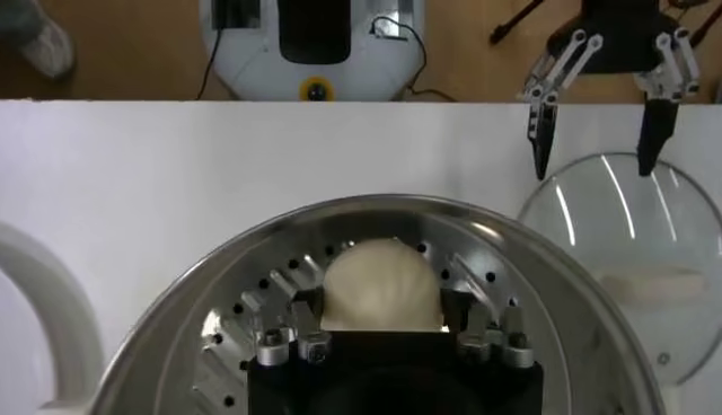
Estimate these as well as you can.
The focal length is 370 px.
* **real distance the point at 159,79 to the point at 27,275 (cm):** 90.0
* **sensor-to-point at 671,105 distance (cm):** 35.2
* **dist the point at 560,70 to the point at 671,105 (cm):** 12.4
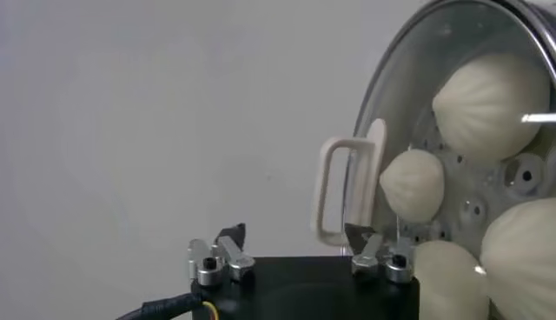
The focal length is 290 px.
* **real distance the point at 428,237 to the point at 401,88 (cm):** 15.8
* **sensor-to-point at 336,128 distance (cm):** 55.9
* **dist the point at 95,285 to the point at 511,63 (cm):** 76.2
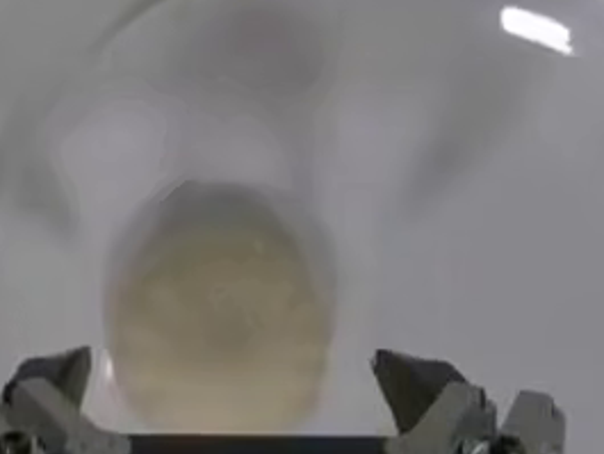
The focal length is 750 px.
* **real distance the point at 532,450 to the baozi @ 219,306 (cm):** 14.5
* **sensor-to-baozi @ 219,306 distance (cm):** 28.2
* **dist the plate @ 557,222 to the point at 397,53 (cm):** 9.2
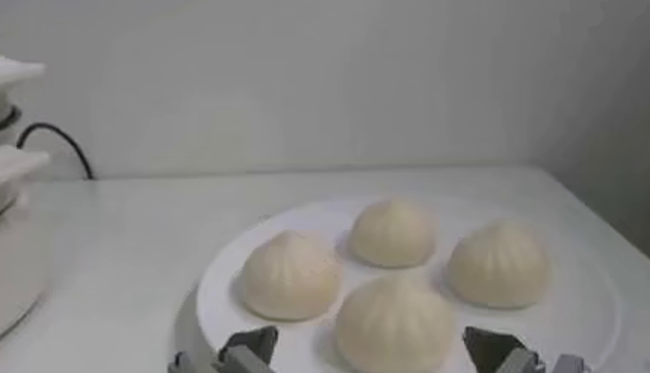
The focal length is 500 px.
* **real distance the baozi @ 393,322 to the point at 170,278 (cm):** 24.7
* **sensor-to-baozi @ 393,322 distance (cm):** 29.6
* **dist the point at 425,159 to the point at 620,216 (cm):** 31.2
